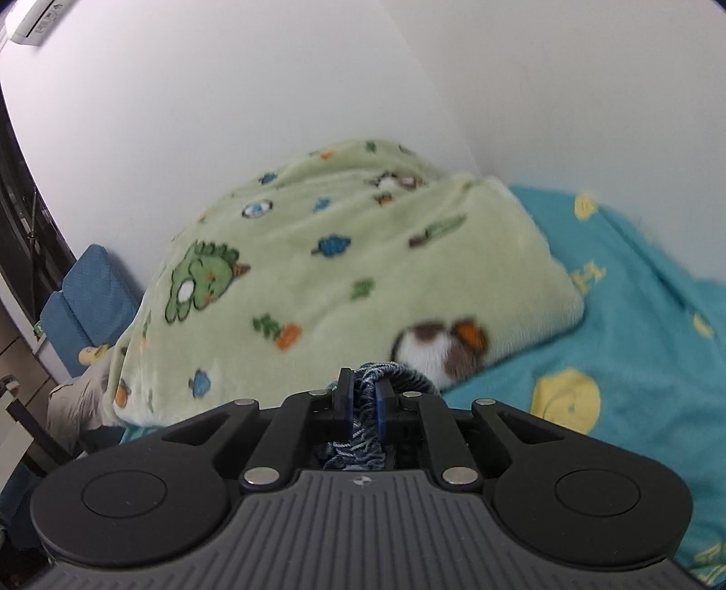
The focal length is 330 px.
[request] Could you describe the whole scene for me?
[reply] A black gripper is in front of a pale, patterned blanket lying on a blue sheet with yellow shapes, and a bit of dark blue and white fabric shows at its fingers. Plain pale walls rise behind, and a blue padded object and some darker things are off to the left.
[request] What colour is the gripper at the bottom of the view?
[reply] The gripper is black.
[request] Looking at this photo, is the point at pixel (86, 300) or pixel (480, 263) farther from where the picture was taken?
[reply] The more distant is the point at pixel (86, 300).
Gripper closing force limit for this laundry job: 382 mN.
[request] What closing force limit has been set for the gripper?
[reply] 382 mN
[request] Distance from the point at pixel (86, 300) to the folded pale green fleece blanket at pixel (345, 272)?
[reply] Approximately 47.2 in.
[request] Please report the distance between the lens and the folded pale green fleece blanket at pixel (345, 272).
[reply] The camera is 17.6 in from the folded pale green fleece blanket at pixel (345, 272).
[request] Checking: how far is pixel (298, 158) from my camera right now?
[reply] It's 33.7 in away.
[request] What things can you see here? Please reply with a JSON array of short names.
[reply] ["pale green patterned blanket", "blue sheet with yellow shapes", "black gripper", "dark blue and white textured fabric", "blue padded object", "white wall"]
